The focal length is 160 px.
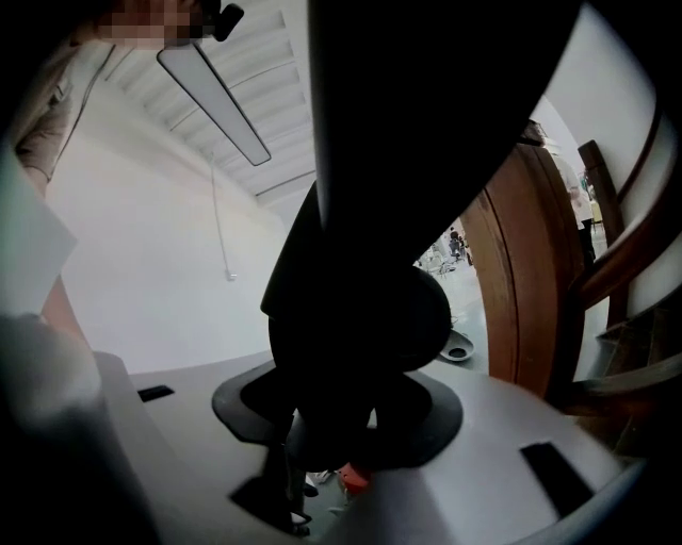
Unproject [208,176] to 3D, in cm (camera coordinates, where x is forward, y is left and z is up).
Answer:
(118.8, 131.7, 93.3)

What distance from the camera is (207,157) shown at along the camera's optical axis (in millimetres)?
1162

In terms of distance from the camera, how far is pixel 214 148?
112.2 cm

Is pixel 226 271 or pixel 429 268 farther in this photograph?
pixel 429 268

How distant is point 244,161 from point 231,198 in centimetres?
46.1

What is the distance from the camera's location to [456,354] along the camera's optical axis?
1.185 metres

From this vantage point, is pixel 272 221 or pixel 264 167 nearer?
pixel 264 167

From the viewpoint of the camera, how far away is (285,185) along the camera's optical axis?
7.232 ft

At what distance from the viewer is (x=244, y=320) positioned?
1258 mm

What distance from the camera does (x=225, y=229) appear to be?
135.6cm

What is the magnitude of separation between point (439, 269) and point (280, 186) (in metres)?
5.355

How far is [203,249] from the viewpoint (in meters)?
1.015

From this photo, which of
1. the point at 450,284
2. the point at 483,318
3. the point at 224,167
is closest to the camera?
the point at 224,167

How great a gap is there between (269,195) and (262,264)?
1.127m

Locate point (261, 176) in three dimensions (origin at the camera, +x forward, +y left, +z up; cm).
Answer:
(185.0, 106.6, 126.1)

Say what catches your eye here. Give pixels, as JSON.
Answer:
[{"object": "black nozzle", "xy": [368, 310]}]

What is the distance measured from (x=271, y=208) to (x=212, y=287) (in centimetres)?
215.1

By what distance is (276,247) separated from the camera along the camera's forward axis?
2.553 metres
